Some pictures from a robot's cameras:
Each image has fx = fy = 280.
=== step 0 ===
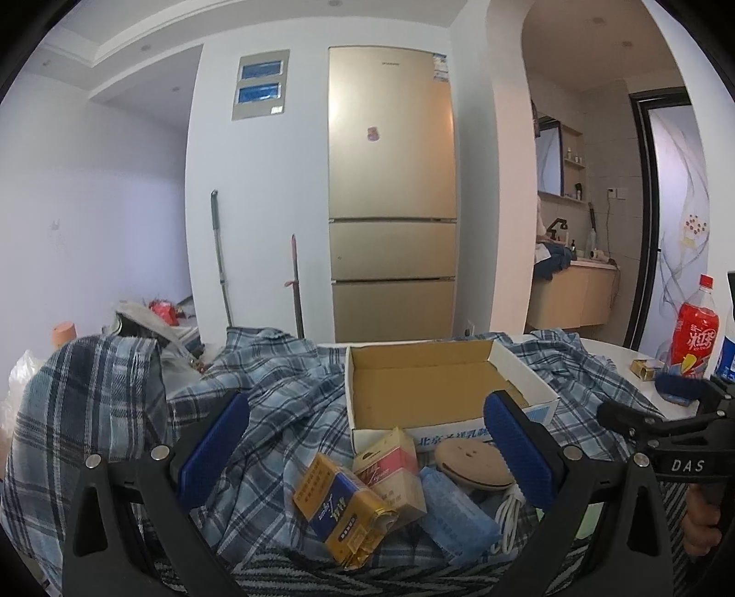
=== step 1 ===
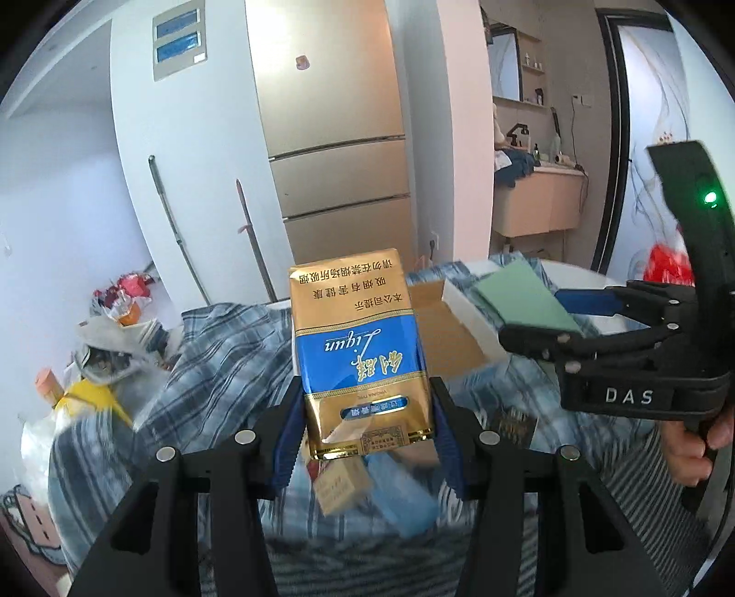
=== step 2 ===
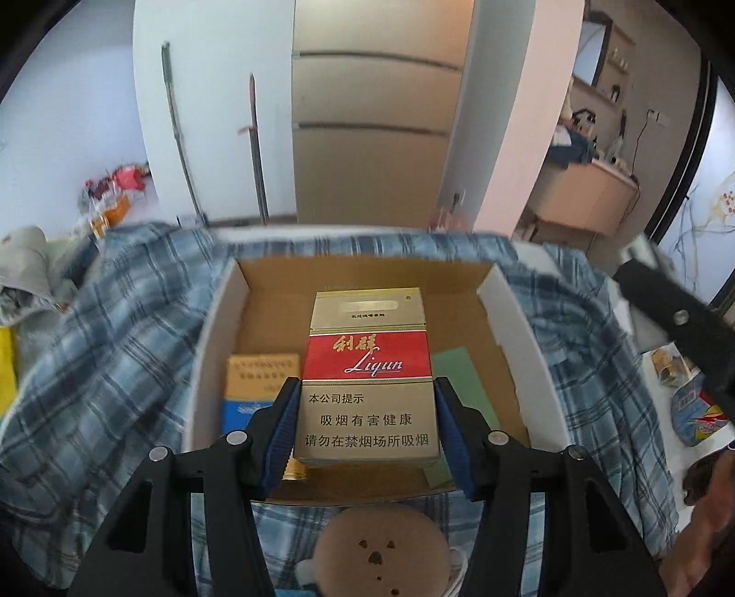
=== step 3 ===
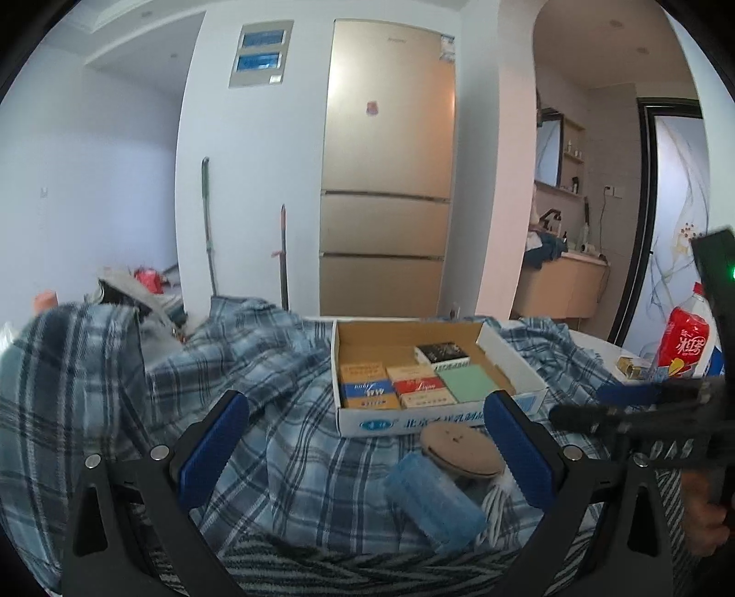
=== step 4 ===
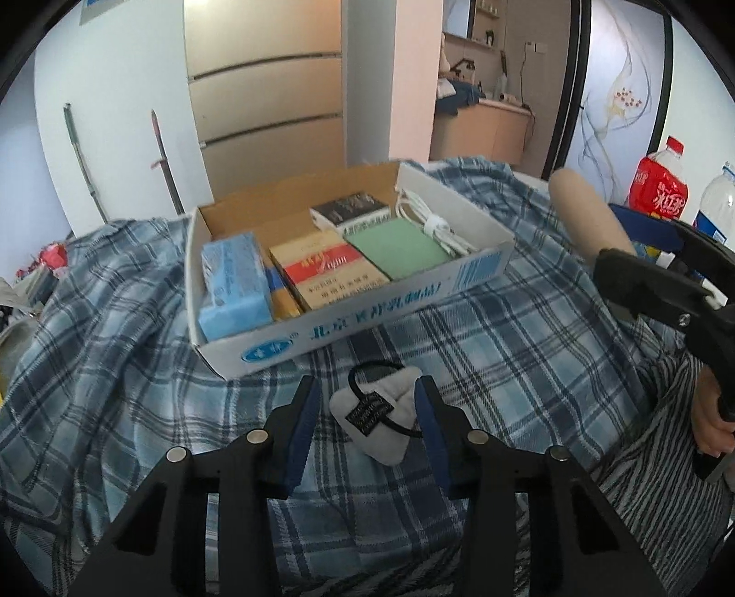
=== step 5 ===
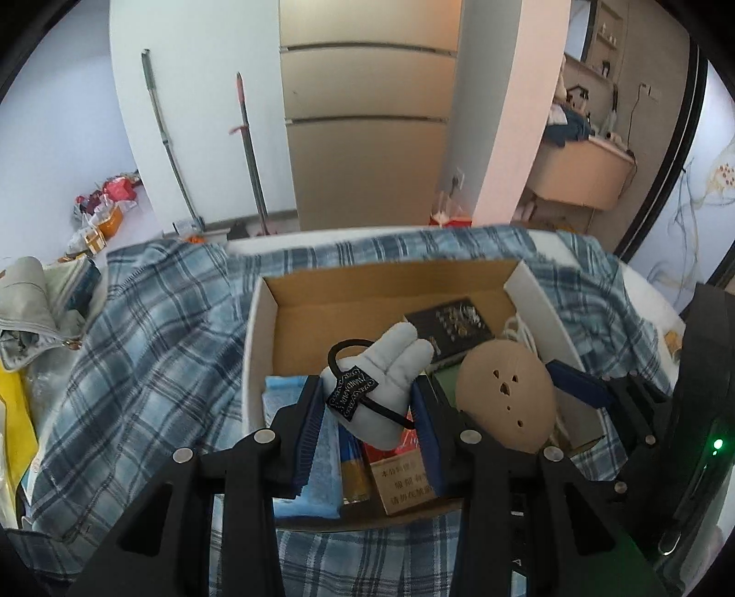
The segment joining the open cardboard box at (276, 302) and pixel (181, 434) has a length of 136 mm.
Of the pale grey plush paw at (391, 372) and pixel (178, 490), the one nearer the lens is pixel (178, 490).
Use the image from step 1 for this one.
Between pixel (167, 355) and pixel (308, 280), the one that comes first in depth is pixel (308, 280).
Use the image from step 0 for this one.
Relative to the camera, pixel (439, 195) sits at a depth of 1057 mm.
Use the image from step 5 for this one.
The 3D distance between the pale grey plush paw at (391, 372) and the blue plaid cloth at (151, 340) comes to 207 mm.
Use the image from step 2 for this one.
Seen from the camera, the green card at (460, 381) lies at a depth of 203 mm.
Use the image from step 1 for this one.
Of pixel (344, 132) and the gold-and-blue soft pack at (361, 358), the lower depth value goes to the gold-and-blue soft pack at (361, 358).
